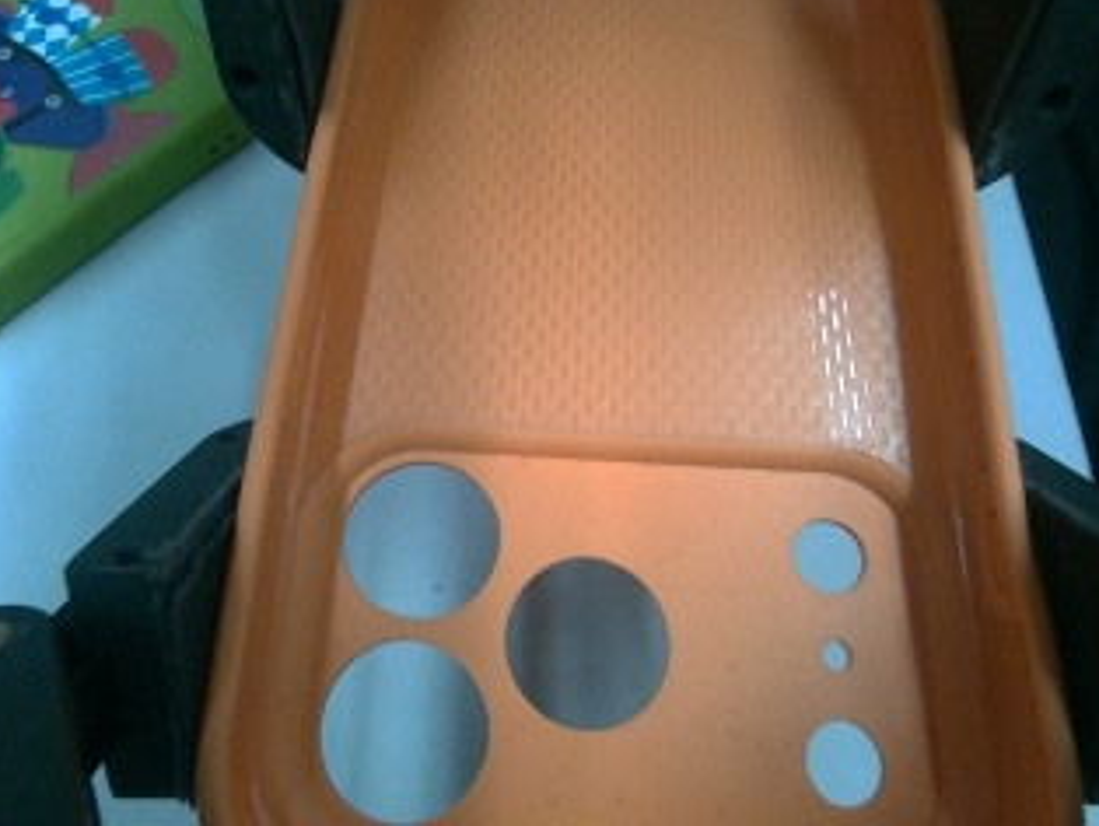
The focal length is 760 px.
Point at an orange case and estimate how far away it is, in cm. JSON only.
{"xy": [635, 306], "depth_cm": 7.6}
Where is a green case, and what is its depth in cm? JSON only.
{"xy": [12, 113], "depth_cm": 15.5}
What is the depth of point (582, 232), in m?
0.079
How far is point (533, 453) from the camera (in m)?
0.071
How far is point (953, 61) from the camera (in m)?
0.078
